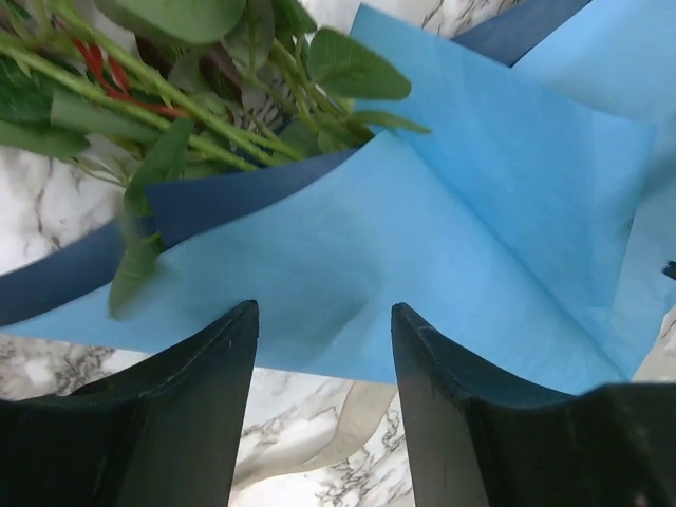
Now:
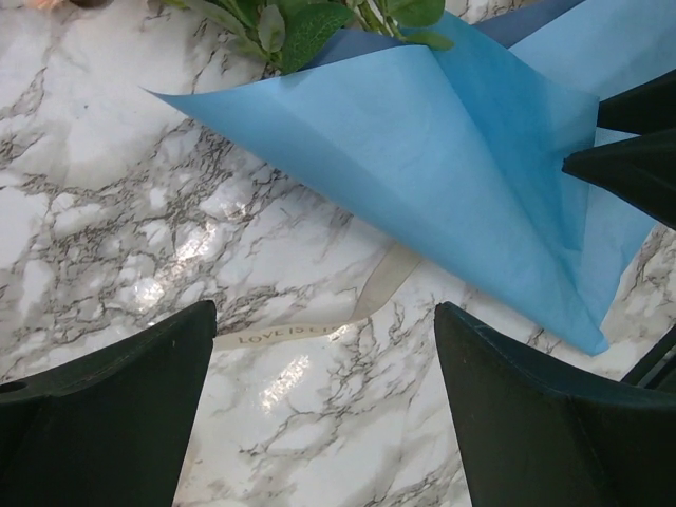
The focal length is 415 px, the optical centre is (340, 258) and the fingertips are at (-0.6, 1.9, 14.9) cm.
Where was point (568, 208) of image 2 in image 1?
[599, 269]
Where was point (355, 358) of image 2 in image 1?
[346, 475]
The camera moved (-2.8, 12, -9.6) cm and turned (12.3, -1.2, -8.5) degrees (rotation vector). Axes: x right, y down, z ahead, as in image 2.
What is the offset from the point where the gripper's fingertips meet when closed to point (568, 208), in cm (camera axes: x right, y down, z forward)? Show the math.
Match in image 1: (599, 269)
Lens distortion: small
Corrected for the turn = (599, 269) rotated by (-12.3, 1.2, 8.5) degrees = (610, 402)
Parallax in y = 402 - 208 = 194 px
Pixels from centre = 402 - 258 = 144 px
Depth = (focal length · move down - pixels from centre · move ahead) / parallax = (415 · 12 - 144 · (-9.6)) / 194 = (4980 - (-1382.4)) / 194 = 6362.4 / 194 = 32.8 cm
Right of the camera ≈ 18.2 cm
Down from the camera ≈ -4.0 cm
From the fingertips = (right, down, depth) - fingertips = (18.2, -4.0, 32.8) - (-0.6, 1.9, 14.9) = (18.8, -5.9, 17.9) cm
Would closing now pinch that exact spot? no
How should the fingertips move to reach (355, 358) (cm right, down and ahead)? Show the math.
Match in image 1: (346, 475)
Lens distortion: small
Corrected for the turn = (346, 475) rotated by (-12.3, 1.2, 8.5) degrees = (312, 603)
Parallax in y = 603 - 358 = 245 px
Pixels from centre = 603 - 258 = 345 px
Depth = (focal length · move down - pixels from centre · move ahead) / parallax = (415 · 12 - 345 · (-9.6)) / 245 = (4980 - (-3312)) / 245 = 8292 / 245 = 33.8 cm
Right of the camera = (x - centre x) · depth / focal length = (355 - 340) · 33.8 / 415 = 1.2 cm
Down from the camera = (y - centre y) · depth / focal length = (358 - 258) · 33.8 / 415 = 8.1 cm
From the fingertips = (right, down, depth) - fingertips = (1.2, 8.1, 33.8) - (-0.6, 1.9, 14.9) = (1.8, 6.2, 18.9) cm
Would closing now pinch that exact spot? no
